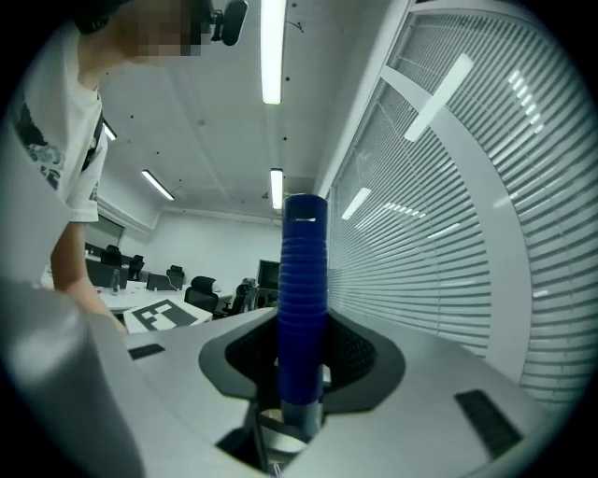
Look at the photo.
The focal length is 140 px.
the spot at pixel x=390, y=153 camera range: 2 ft.
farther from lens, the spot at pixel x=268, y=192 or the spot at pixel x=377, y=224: The spot at pixel x=268, y=192.
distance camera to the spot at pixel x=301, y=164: 10 ft.
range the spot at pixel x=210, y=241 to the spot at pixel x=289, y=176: 9 ft.
